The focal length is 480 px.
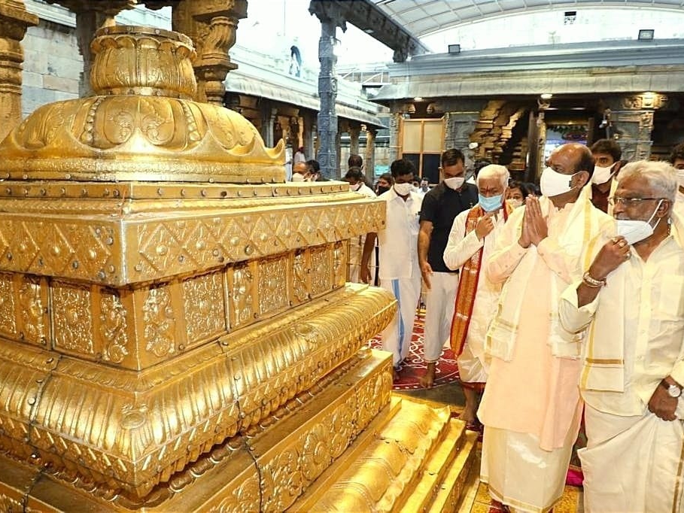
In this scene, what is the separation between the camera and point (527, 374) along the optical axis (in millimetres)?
2145

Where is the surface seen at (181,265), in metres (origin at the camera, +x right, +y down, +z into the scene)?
(-0.36, 0.02, 1.07)

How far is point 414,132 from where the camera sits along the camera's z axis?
13688 mm

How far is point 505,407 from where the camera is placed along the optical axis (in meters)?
2.17

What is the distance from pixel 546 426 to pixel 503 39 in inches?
779

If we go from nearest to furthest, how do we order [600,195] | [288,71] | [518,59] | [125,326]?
1. [125,326]
2. [600,195]
3. [518,59]
4. [288,71]

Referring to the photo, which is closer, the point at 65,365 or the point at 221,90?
the point at 65,365

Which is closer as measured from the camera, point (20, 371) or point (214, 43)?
point (20, 371)

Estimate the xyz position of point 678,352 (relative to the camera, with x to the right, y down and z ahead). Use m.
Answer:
(1.23, 0.35, 1.72)

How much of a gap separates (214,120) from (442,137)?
12615 millimetres

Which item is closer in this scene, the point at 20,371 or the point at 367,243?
the point at 20,371

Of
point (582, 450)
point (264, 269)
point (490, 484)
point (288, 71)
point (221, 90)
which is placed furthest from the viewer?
point (288, 71)

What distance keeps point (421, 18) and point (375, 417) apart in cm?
1847

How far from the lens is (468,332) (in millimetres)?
3133

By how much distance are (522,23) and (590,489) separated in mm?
19910

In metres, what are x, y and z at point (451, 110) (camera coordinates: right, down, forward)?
(3.00, -3.99, 12.99)

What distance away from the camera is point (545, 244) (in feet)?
6.77

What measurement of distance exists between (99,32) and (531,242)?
1.80 meters

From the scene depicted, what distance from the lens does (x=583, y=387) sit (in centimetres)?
181

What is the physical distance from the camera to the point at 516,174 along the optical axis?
1586 cm

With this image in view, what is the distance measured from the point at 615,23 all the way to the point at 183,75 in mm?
20141

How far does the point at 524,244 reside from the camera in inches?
84.7

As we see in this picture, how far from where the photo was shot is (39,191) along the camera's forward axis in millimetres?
1213
